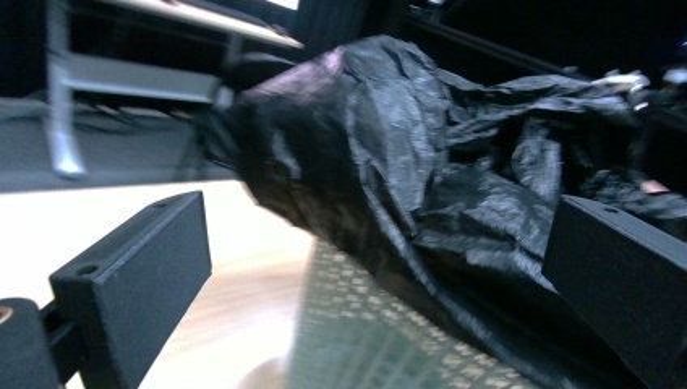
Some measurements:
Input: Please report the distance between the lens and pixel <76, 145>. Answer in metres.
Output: 1.542 m
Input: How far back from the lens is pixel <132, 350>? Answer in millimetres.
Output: 64 mm
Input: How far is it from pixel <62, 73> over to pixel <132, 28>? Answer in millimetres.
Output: 379 mm
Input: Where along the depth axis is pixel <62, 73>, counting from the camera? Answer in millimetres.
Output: 1454 mm
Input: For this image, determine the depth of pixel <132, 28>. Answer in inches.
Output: 64.5 in
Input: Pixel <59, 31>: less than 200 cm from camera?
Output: yes
